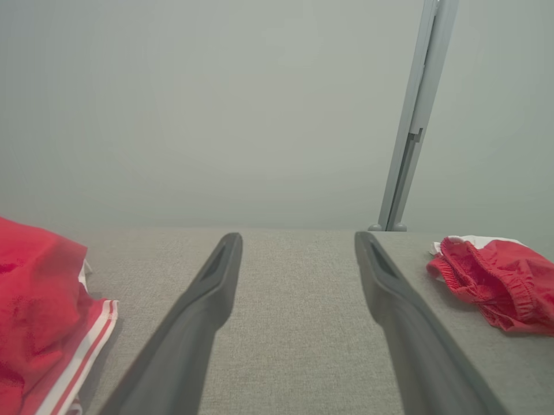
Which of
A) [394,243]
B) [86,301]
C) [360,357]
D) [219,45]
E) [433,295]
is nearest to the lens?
[360,357]

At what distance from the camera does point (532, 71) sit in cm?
58.7

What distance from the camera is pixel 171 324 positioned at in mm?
68

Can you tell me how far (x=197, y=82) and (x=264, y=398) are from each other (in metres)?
0.575

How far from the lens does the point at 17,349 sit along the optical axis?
16.0 centimetres

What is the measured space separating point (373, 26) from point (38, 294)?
66.5cm

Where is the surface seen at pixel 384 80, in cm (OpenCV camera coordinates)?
(23.5, -28.0, 60.3)

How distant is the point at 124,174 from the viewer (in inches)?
26.04

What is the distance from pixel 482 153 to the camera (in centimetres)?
67.2

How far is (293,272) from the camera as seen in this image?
0.328 metres

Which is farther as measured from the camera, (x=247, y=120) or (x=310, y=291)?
(x=247, y=120)

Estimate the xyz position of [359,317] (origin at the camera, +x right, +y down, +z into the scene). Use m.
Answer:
(0.076, 0.103, 0.261)

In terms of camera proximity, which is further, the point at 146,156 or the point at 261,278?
the point at 146,156

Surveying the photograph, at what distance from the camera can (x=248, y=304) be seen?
0.907 ft

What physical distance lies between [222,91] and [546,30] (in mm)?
734

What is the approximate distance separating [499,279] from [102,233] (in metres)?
0.486

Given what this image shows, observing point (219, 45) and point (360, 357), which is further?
point (219, 45)

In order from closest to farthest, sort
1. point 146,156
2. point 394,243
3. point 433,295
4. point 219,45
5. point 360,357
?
point 360,357 → point 433,295 → point 394,243 → point 219,45 → point 146,156

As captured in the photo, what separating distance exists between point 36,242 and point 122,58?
19.50 inches

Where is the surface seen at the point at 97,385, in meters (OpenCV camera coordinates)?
(-0.124, 0.124, 0.205)

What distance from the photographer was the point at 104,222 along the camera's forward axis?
0.702 meters

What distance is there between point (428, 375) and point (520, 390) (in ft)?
0.769

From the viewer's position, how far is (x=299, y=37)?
56.6cm
